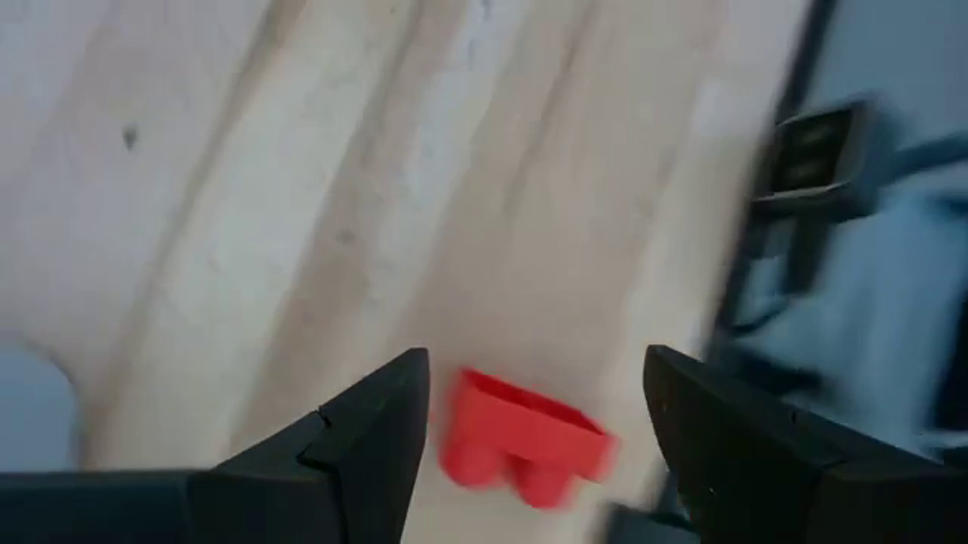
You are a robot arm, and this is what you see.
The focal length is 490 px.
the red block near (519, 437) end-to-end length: 60 millimetres.
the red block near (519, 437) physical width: 36 millimetres.
